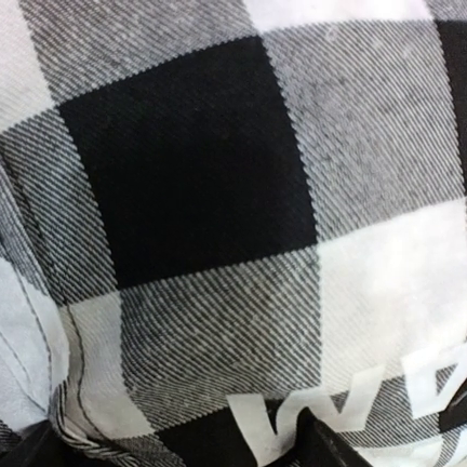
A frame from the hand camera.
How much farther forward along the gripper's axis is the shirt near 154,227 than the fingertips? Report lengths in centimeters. Still 0.5 centimeters.
